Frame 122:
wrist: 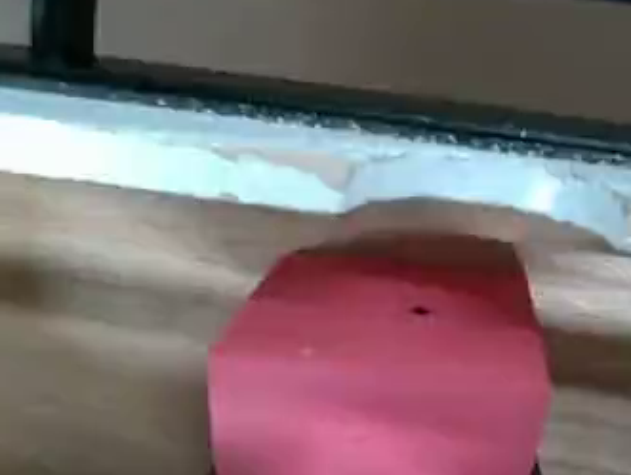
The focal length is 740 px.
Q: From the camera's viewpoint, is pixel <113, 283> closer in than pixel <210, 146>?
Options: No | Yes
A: No
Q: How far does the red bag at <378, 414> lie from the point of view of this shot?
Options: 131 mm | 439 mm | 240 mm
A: 131 mm
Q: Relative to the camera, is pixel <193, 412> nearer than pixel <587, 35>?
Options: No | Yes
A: Yes
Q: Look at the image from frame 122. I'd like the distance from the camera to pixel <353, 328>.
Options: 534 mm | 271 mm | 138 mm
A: 138 mm
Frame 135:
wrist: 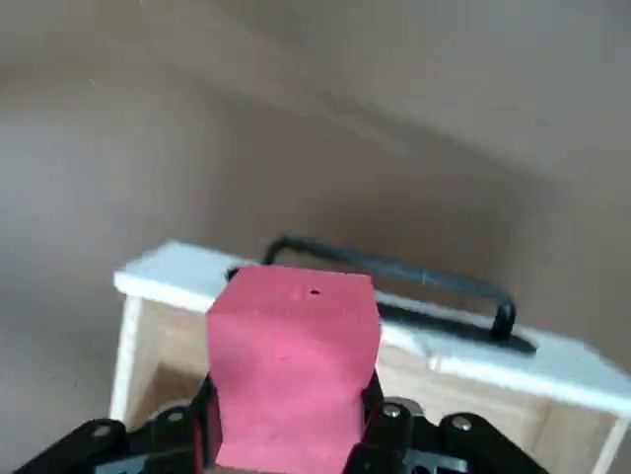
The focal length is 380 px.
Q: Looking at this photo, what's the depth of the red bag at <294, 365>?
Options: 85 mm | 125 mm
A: 125 mm
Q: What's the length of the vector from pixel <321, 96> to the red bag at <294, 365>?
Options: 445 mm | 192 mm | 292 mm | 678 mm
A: 292 mm
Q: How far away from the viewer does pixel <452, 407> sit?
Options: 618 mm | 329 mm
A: 329 mm
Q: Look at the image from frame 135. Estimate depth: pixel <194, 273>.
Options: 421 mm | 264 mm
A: 264 mm
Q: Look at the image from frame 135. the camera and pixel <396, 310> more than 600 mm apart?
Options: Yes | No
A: No
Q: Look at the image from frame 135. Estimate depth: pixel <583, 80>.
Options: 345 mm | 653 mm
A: 345 mm
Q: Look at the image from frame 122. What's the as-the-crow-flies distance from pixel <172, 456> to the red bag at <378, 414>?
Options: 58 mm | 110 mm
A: 110 mm
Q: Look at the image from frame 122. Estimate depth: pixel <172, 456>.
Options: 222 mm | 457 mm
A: 222 mm
